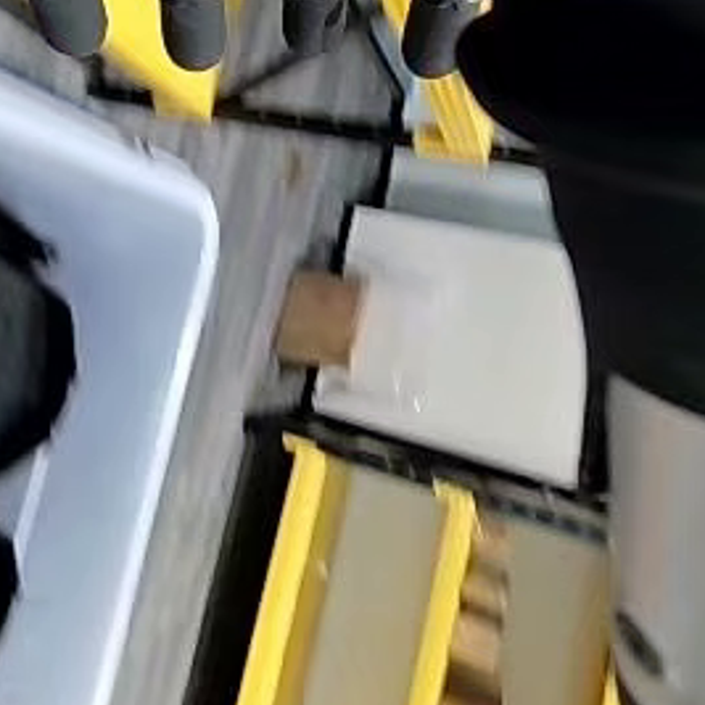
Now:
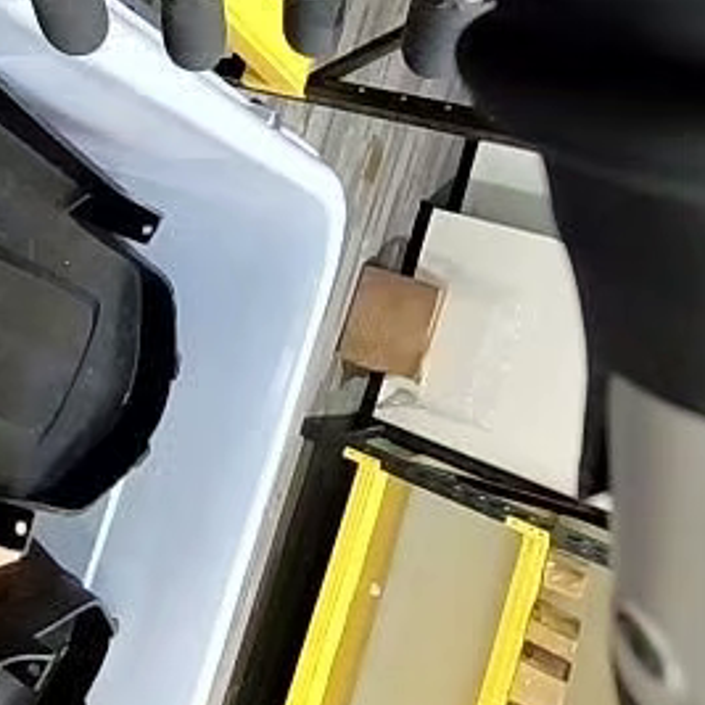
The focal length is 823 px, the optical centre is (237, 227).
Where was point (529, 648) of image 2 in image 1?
[464, 607]
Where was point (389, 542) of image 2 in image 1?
[333, 524]
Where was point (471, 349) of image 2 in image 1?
[396, 337]
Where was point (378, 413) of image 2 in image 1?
[315, 404]
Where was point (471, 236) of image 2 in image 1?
[392, 231]
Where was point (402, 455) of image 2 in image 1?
[338, 441]
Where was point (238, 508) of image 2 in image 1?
[149, 455]
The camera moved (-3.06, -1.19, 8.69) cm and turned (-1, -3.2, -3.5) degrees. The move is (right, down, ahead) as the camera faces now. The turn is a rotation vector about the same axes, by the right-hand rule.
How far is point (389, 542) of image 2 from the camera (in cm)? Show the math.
Same point in image 1: (333, 524)
Lens distortion: small
With the camera's turn undone = (333, 524) rotated by (1, 3.2, 3.5) degrees = (361, 517)
Parallax in x = 361 - 389 = -28 px
Pixels from centre = 361 - 237 = 124 px
Depth = (focal length · move right - pixels from centre · move ahead) / parallax = (823 · (-3.06) - 124 · 8.69) / (-28) = (-2518.38 - 1077.56) / (-28) = -3595.94 / (-28) = 128.4 cm
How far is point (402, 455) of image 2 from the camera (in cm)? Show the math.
Same point in image 1: (338, 441)
Lens distortion: small
With the camera's turn undone = (338, 441) rotated by (1, 3.2, 3.5) degrees = (372, 435)
Parallax in x = 372 - 402 = -30 px
Pixels from centre = 372 - 237 = 135 px
Depth = (focal length · move right - pixels from centre · move ahead) / parallax = (823 · (-3.06) - 135 · 8.69) / (-30) = (-2518.38 - 1173.15) / (-30) = -3691.53 / (-30) = 123.1 cm
